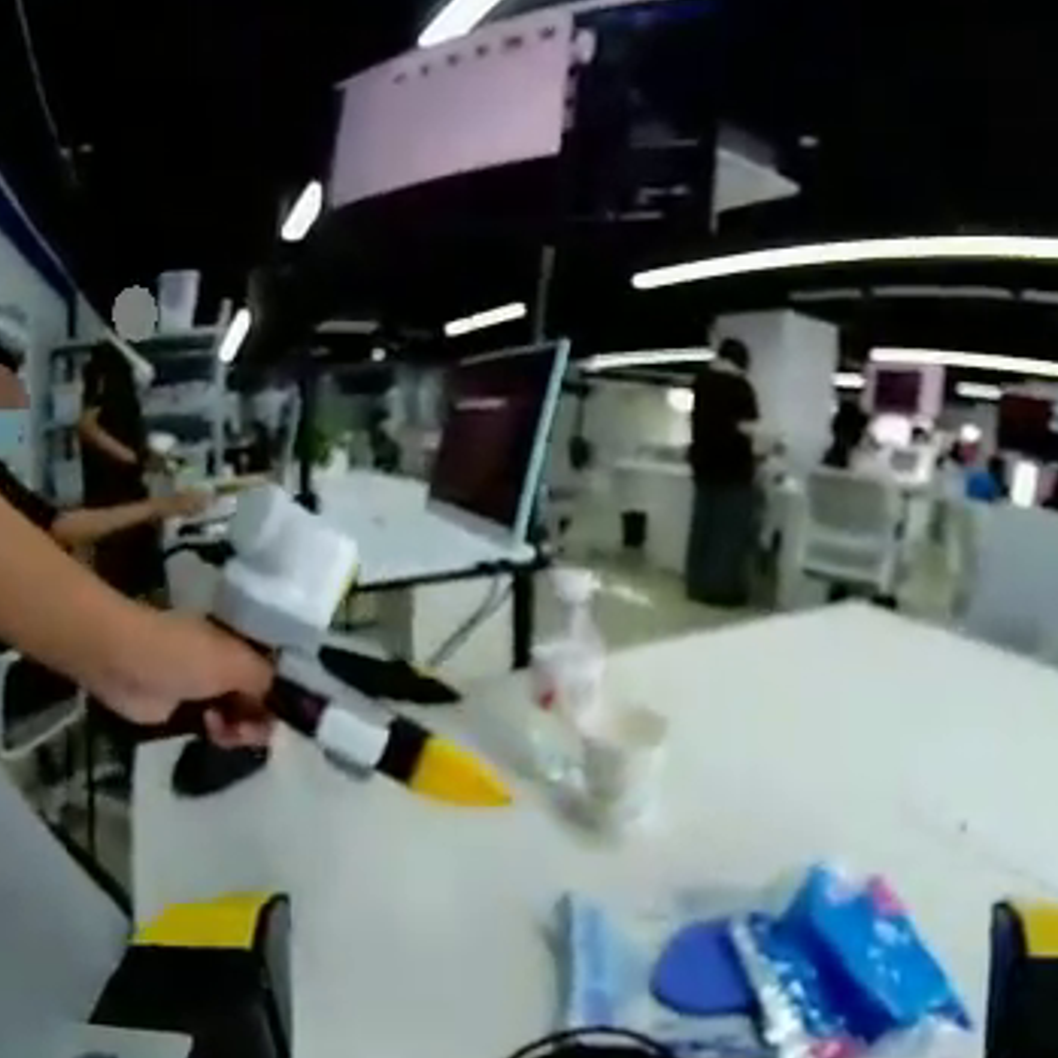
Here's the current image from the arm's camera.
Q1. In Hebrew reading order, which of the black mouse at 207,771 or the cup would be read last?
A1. the black mouse

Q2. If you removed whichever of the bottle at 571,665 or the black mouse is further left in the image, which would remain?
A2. the bottle

